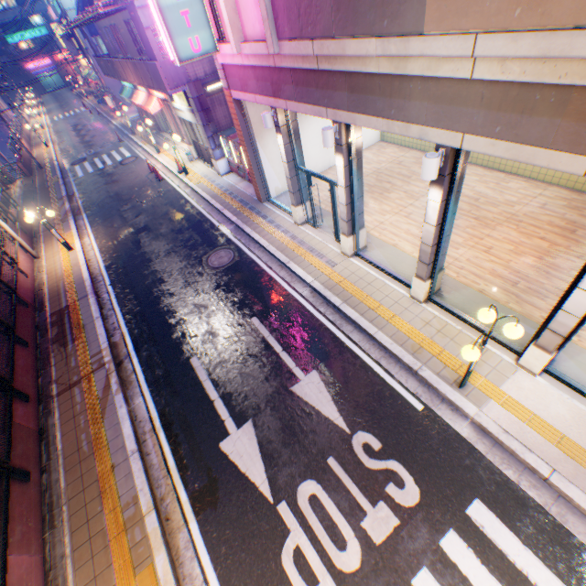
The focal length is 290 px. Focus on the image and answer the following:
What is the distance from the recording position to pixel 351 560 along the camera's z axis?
5090 mm

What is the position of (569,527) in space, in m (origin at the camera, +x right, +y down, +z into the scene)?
(4.57, 3.89, 4.85)

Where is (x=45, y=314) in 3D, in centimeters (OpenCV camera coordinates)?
(-934, 81, 1105)

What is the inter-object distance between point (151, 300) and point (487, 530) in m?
11.0

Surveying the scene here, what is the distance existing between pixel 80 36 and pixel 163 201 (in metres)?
29.5

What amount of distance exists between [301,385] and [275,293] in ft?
11.2

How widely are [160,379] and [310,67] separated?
8808 millimetres

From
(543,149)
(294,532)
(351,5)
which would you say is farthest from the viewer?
(294,532)

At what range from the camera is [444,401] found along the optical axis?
6.52 metres

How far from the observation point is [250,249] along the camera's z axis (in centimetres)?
1174

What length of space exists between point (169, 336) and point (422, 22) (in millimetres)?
9439

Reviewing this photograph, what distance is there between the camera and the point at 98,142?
27.8 m

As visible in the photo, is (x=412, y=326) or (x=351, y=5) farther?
(x=412, y=326)

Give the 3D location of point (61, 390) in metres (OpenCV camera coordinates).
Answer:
(-6.72, 2.83, 8.52)

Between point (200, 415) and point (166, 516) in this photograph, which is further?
point (200, 415)

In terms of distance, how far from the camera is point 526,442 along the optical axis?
5566mm

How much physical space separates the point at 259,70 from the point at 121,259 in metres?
9.53

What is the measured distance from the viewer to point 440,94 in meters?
4.79

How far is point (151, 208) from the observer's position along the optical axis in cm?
1600

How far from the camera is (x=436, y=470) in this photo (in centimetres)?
572

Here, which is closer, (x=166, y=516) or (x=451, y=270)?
(x=166, y=516)

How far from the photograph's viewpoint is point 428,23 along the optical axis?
4199 mm

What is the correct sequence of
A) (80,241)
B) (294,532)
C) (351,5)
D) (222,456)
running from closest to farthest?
1. (351,5)
2. (294,532)
3. (222,456)
4. (80,241)
